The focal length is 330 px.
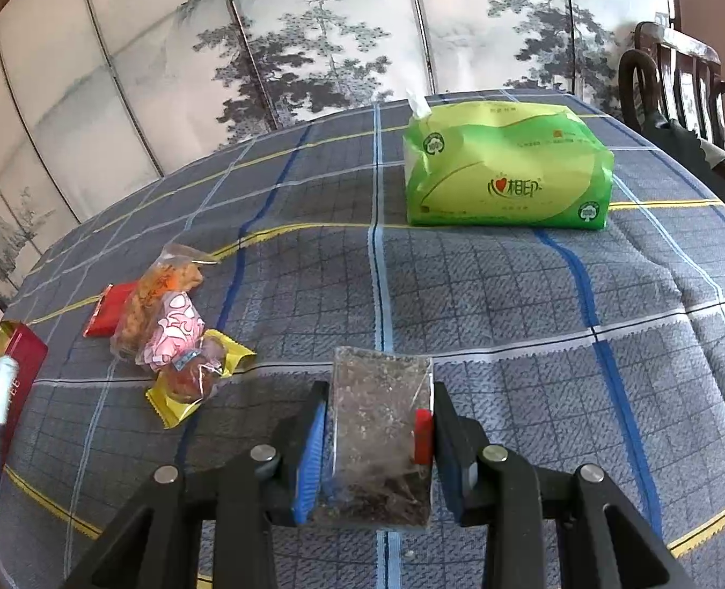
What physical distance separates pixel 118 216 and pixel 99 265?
0.181 metres

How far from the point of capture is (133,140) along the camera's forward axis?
0.877 metres

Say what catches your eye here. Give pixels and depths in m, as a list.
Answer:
- checked blue tablecloth [545, 335]: 0.136 m
- green tissue pack [507, 168]: 0.166 m
- painted folding screen [304, 29]: 0.691 m

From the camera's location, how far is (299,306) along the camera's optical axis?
188 millimetres

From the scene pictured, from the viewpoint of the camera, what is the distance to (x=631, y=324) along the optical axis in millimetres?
123

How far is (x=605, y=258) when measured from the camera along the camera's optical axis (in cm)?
14.9

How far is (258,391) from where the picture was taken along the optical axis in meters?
0.151

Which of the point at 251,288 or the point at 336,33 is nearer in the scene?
the point at 251,288

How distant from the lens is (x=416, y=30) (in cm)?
72.9

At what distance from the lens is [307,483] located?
0.071 m

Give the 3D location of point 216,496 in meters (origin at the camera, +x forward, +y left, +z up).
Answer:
(0.063, 0.036, -0.048)

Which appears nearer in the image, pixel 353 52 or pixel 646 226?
pixel 646 226

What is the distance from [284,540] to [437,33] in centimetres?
110.5

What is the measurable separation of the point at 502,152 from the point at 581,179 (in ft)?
0.165

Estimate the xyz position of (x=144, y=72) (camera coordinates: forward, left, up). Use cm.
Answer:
(70.3, 71.0, 71.7)

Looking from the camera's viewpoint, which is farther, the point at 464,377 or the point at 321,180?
the point at 321,180

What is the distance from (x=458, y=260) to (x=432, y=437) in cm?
10.0

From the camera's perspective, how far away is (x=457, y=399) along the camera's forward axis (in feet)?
0.417
